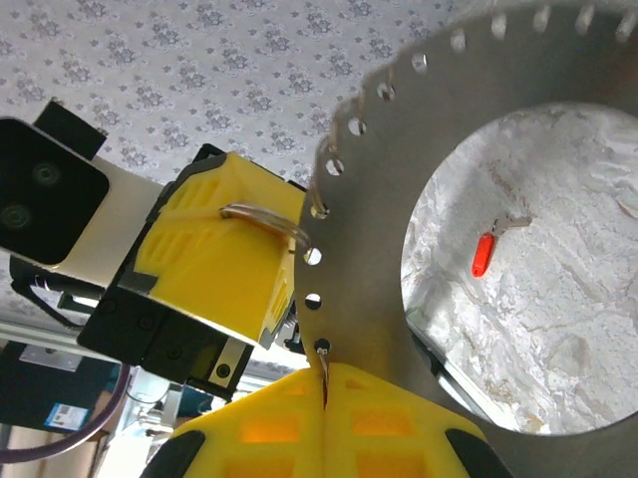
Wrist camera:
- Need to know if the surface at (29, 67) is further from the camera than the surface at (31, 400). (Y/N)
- N
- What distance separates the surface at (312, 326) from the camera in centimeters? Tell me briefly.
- Around 10.6 cm.
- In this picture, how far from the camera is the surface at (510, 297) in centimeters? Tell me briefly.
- 35.1 cm or so.
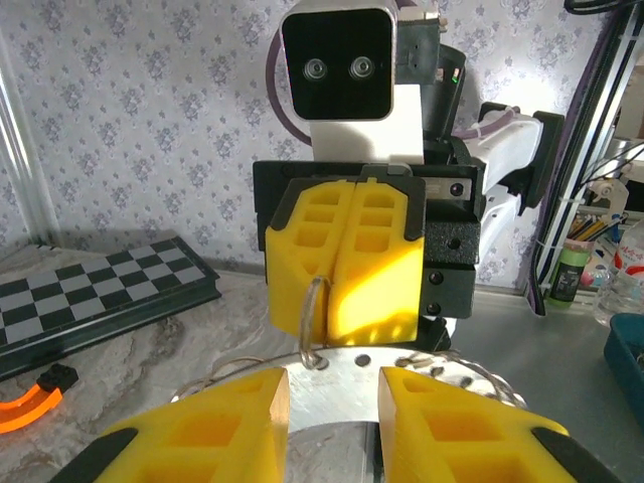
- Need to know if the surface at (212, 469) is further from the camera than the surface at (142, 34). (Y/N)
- N
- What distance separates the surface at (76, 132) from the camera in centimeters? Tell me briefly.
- Around 75.5 cm.
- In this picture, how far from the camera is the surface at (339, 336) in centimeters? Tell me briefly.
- 10.6 cm or so.
